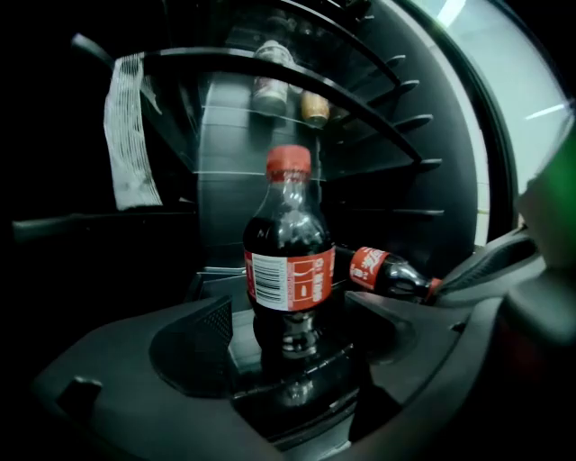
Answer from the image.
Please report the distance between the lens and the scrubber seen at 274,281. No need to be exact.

I'd need a view that shows the scrubber, and this one doesn't.

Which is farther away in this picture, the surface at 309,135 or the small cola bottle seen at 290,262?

Out of the surface at 309,135 and the small cola bottle seen at 290,262, the one further from the camera is the surface at 309,135.

